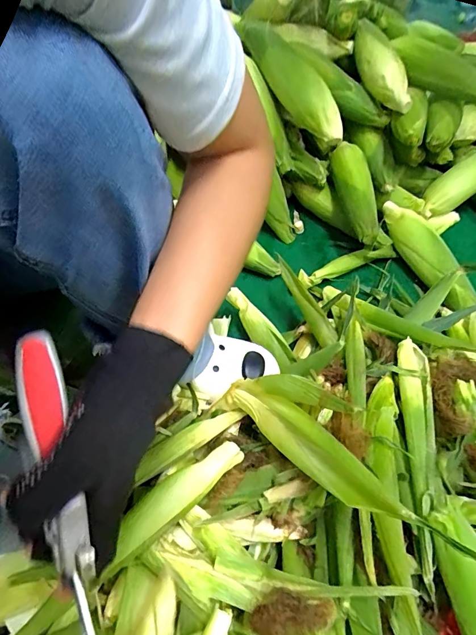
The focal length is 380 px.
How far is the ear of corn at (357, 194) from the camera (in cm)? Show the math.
Endpoints: (343, 142), (370, 246)
Real size ≈ 18.6 cm
Size in the image = √((370 - 343)² + (246 - 142)²) = 107 px
Depth = focal length × real size / size in the image = 380 × 18.6 / 107 = 66.1 cm
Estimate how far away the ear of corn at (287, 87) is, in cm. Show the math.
Endpoints: (252, 20), (338, 143)
Real size ≈ 25.3 cm
Size in the image = √((338 - 252)² + (143 - 20)²) = 150 px
Depth = focal length × real size / size in the image = 380 × 25.3 / 150 = 64.1 cm
